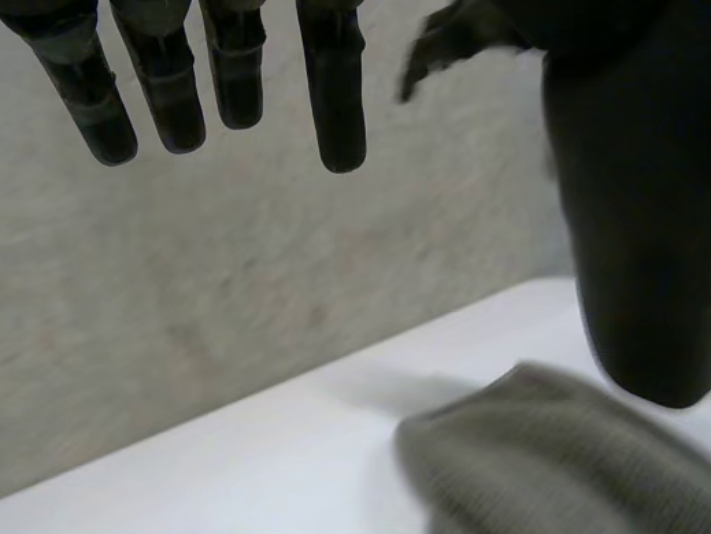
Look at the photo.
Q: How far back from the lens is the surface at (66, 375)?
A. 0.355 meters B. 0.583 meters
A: B
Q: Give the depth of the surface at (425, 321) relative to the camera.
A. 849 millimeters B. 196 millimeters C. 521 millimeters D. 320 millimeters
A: A
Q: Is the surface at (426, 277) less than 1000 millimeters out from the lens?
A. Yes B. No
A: A
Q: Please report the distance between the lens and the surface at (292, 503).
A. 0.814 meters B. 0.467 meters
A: B
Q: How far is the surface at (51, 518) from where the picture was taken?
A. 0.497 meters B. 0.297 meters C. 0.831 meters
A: A
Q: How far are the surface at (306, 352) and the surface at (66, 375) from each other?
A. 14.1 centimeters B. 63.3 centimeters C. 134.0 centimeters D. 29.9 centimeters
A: D
